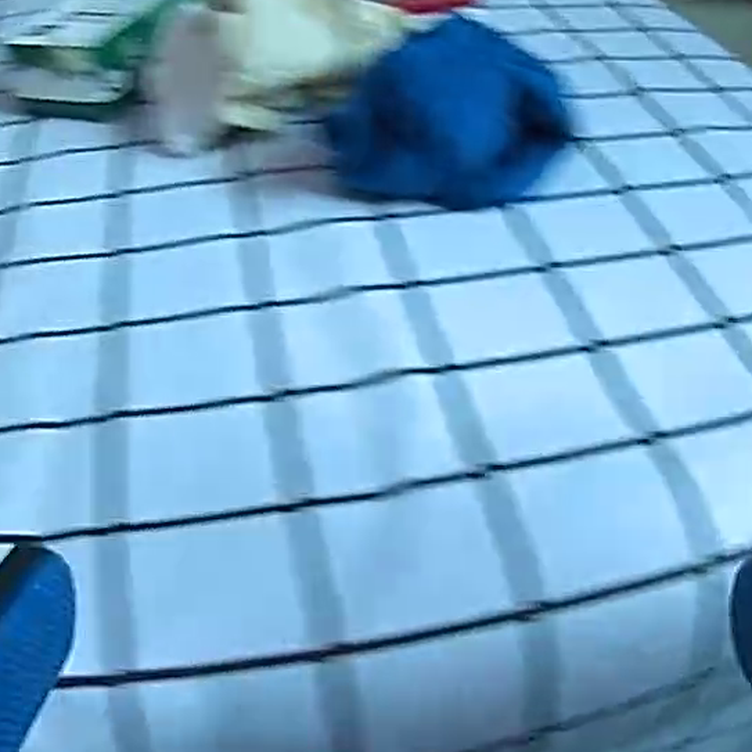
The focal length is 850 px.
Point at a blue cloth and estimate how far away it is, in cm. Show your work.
Location: (453, 122)
Endpoints: (374, 65), (524, 192)
Size in the image = √((524 − 374)² + (192 − 65)²) = 197 px
Physical size ≈ 6.8 cm
Depth = focal length × physical size ÷ size in the image = 850 × 6.8 ÷ 197 = 29.3 cm
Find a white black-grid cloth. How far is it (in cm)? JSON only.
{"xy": [406, 503], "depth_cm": 19.9}
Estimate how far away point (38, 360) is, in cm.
23.5
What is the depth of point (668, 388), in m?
0.228
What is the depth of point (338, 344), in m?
0.242
